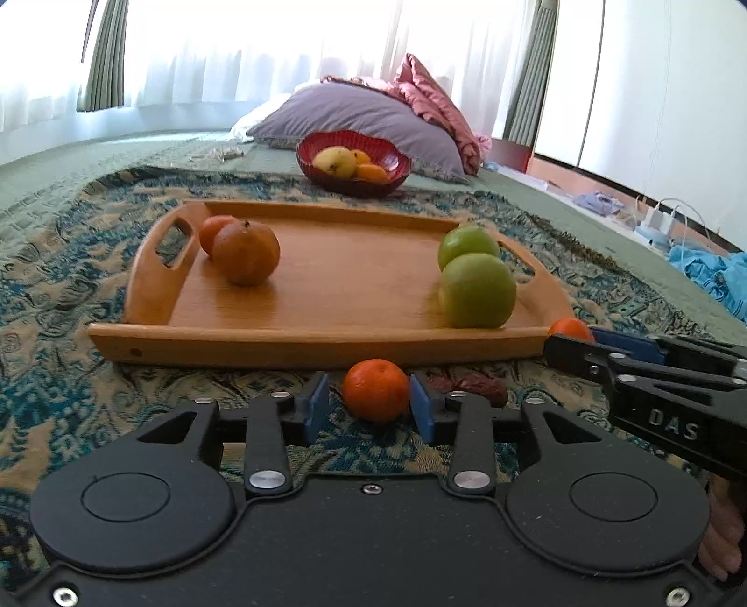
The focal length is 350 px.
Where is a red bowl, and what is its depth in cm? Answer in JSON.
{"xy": [397, 170], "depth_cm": 63.9}
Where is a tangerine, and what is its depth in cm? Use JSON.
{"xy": [376, 390], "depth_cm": 15.4}
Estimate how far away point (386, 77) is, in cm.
146.3
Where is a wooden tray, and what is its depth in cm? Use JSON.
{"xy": [327, 348], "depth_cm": 19.1}
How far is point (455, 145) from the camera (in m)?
1.023
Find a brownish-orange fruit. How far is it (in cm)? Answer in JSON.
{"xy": [246, 252], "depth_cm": 23.3}
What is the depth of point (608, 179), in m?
1.170
